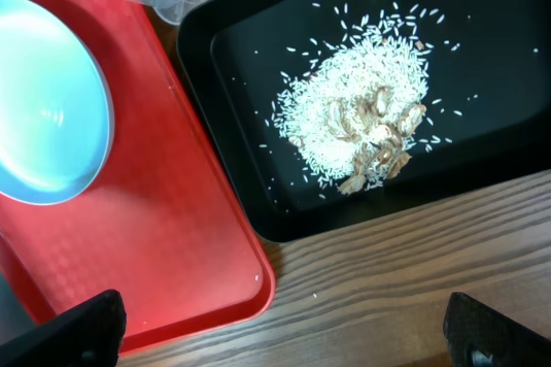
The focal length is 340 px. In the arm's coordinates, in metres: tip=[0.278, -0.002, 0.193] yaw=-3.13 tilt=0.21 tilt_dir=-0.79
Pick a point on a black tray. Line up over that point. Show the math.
Black tray: at (536, 125)
Going straight down, the gripper lands at: (320, 161)
Offset right in the picture ≈ 0.161 m
Offset up in the picture ≈ 0.034 m
Picture right, in the arm's axes = (cos(yaw), sin(yaw)) = (cos(-3.13), sin(-3.13)) = (-1.000, -0.012)
Picture up, in the arm's axes = (-sin(yaw), cos(yaw)) = (0.012, -1.000)
Move = offset right × picture right + offset up × picture up = 0.161 × (-1.000, -0.012) + 0.034 × (0.012, -1.000) = (-0.161, -0.036) m
Goal = tip + move = (0.278, -0.002) + (-0.161, -0.036) = (0.117, -0.038) m
Distance to move = √((-0.161)² + (-0.036)²) = 0.165 m
Lined up before the move (within 0.02 m)? 0.165 ≥ 0.02, so no
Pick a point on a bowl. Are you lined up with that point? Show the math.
Bowl: at (34, 96)
Going straight down, the gripper lands at: (320, 161)
Offset right in the picture ≈ -0.269 m
Offset up in the picture ≈ 0.053 m
Picture right, in the arm's axes = (cos(yaw), sin(yaw)) = (cos(-3.13), sin(-3.13)) = (-1.000, -0.012)
Picture up, in the arm's axes = (-sin(yaw), cos(yaw)) = (0.012, -1.000)
Move = offset right × picture right + offset up × picture up = -0.269 × (-1.000, -0.012) + 0.053 × (0.012, -1.000) = (0.270, -0.050) m
Goal = tip + move = (0.278, -0.002) + (0.270, -0.050) = (0.548, -0.052) m
Distance to move = √(0.270² + (-0.050)²) = 0.275 m
Lined up (within 0.02 m)? 0.275 ≥ 0.02, so no
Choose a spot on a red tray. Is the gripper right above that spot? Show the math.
Red tray: at (150, 238)
Going straight down, the gripper lands at: (320, 161)
Offset right in the picture ≈ -0.169 m
Offset up in the picture ≈ -0.087 m
Picture right, in the arm's axes = (cos(yaw), sin(yaw)) = (cos(-3.13), sin(-3.13)) = (-1.000, -0.012)
Picture up, in the arm's axes = (-sin(yaw), cos(yaw)) = (0.012, -1.000)
Move = offset right × picture right + offset up × picture up = -0.169 × (-1.000, -0.012) + (-0.087) × (0.012, -1.000) = (0.168, 0.089) m
Goal = tip + move = (0.278, -0.002) + (0.168, 0.089) = (0.446, 0.087) m
Distance to move = √(0.168² + 0.089²) = 0.190 m
Lined up (within 0.02 m)? 0.190 ≥ 0.02, so no
